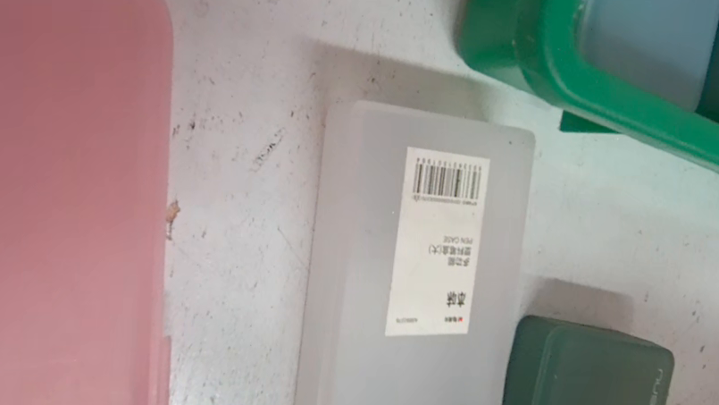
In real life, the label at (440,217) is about 5.5 centimeters long.
